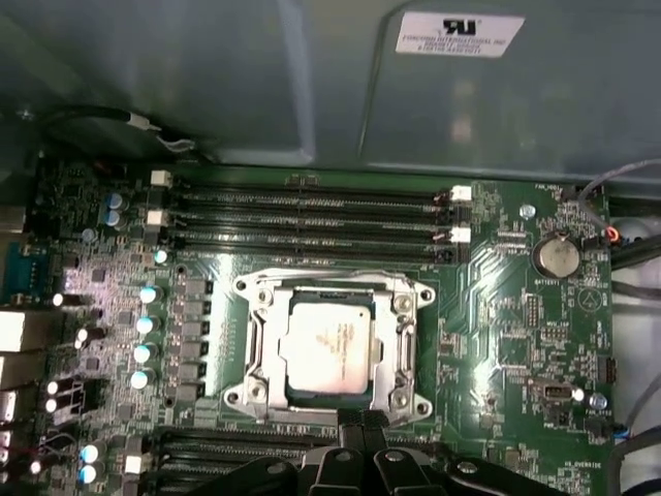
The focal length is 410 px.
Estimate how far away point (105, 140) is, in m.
0.194
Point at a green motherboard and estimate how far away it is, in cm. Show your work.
Location: (512, 377)
Edge pixels: (65, 328), (611, 327)
Size in pixels = √((611 - 65)² + (328 - 327)²) = 546 px
True size ≈ 27.8 cm
Depth = focal length · true size / size in pixels = 410 · 27.8 / 546 = 20.9 cm
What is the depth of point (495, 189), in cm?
21.5
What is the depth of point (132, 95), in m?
0.156
